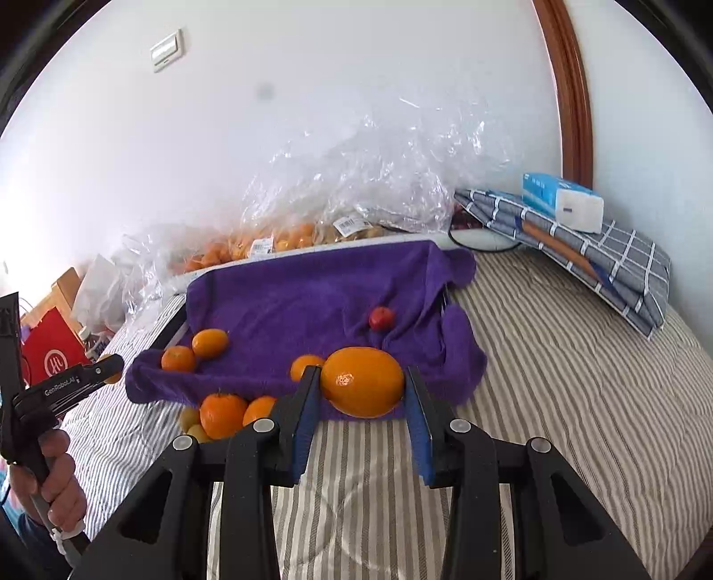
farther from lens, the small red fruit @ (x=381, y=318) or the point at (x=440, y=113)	the point at (x=440, y=113)
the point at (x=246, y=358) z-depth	0.258 metres
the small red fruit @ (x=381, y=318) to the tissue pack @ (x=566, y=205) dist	0.298 metres
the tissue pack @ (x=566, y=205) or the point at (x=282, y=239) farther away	the point at (x=282, y=239)
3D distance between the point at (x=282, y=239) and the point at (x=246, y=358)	0.231 metres
